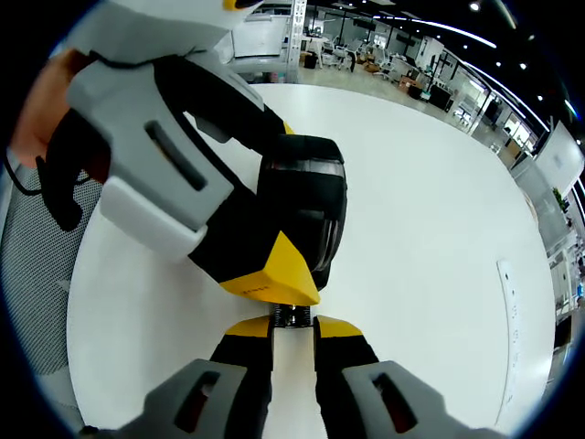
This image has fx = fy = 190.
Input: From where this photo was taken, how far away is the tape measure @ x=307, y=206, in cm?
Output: 8.6 cm
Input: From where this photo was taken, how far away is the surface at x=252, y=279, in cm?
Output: 6.2 cm
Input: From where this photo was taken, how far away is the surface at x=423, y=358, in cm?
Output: 11.1 cm
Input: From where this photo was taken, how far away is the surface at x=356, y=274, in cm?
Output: 14.9 cm
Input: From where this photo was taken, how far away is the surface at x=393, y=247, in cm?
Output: 16.6 cm
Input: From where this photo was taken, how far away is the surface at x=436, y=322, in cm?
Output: 12.8 cm
